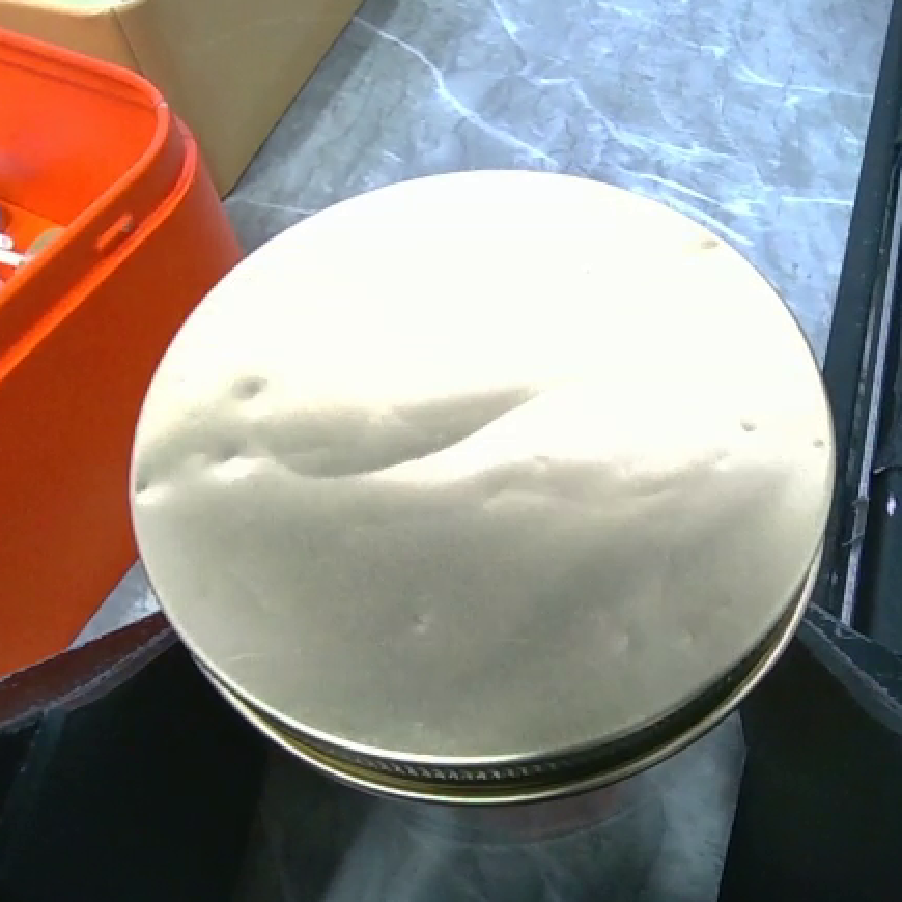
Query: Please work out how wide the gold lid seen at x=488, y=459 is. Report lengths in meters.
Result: around 0.075 m
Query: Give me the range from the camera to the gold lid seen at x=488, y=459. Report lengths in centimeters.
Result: around 8.8 cm
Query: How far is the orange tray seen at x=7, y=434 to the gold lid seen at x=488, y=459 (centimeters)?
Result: around 8.0 cm
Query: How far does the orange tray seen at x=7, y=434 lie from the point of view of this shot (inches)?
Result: around 4.7 in
